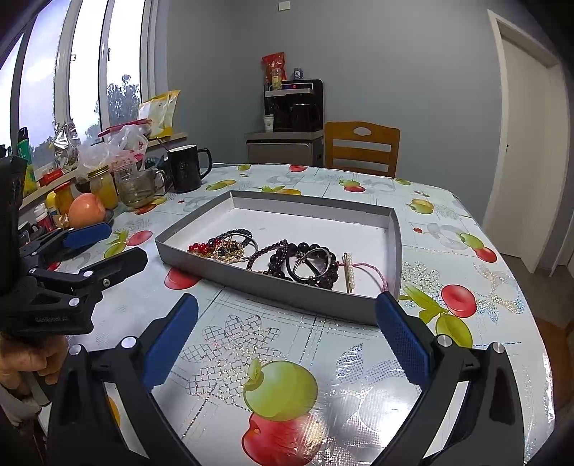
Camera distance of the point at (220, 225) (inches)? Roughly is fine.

The point at (220, 225) sits about 14 inches away.

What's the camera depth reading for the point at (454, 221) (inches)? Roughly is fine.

About 14 inches from the camera.

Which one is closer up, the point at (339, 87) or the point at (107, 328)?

The point at (107, 328), it seems.

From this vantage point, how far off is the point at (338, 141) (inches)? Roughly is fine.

45 inches from the camera.

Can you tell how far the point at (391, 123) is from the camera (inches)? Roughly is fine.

44 inches, roughly.

